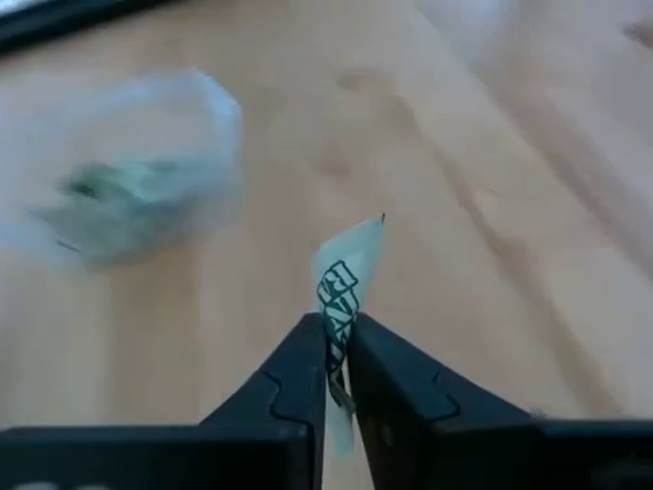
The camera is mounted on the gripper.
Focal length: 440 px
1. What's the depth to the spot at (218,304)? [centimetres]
21.3 cm
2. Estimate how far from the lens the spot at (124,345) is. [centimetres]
20.6 cm
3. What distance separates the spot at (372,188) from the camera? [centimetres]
24.5 cm
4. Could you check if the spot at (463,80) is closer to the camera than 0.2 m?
No
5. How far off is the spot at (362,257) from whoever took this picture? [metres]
0.108 m
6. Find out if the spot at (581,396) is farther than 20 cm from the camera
No
